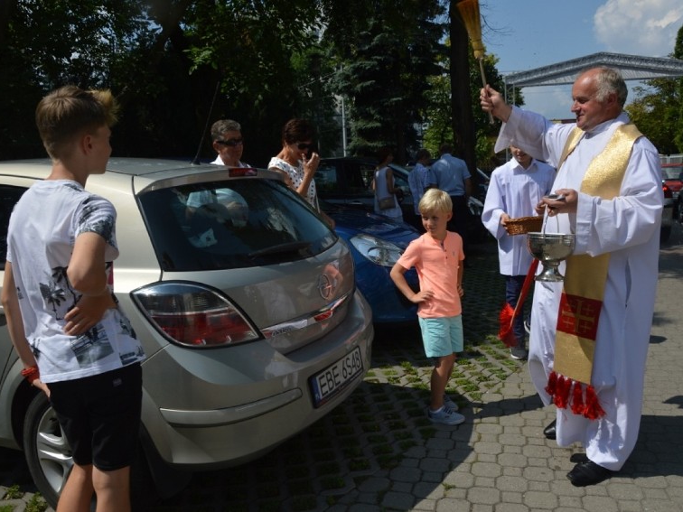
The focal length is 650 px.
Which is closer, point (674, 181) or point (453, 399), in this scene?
point (453, 399)

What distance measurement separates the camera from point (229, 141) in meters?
4.85

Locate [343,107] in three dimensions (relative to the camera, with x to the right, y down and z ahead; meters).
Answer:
(0.13, -8.69, 38.01)

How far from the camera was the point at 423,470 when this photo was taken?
11.7ft

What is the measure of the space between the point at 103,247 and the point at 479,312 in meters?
5.84

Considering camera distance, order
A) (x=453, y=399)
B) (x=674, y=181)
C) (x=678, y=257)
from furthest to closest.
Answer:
(x=674, y=181) → (x=678, y=257) → (x=453, y=399)

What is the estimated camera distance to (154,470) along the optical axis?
110 inches

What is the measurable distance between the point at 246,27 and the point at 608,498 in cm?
1006

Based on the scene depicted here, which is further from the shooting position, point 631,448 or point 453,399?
point 453,399

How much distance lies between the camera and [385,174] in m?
8.93

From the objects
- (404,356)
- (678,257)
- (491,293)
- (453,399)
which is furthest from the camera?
(678,257)

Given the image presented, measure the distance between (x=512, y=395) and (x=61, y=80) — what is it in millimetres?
9082

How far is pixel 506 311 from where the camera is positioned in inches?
172

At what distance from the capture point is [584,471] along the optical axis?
11.0 ft

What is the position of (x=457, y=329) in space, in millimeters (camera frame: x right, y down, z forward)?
(733, 462, 4107)

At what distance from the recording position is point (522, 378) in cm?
502

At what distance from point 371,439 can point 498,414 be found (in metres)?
0.93

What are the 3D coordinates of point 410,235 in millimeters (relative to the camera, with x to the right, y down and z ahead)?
(647, -195, 6078)

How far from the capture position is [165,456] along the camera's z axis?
9.04 ft

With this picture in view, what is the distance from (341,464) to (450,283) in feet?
4.25

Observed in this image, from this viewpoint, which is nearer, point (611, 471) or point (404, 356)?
point (611, 471)

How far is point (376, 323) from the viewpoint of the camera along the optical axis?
556 cm

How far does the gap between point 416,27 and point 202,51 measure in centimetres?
587
